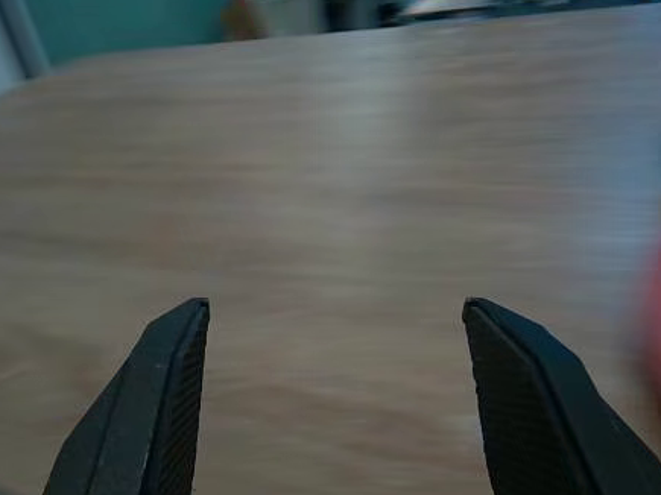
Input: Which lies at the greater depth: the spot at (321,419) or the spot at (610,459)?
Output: The spot at (321,419)
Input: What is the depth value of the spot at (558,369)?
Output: 8.5 cm
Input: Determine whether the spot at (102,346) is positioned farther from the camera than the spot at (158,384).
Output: Yes
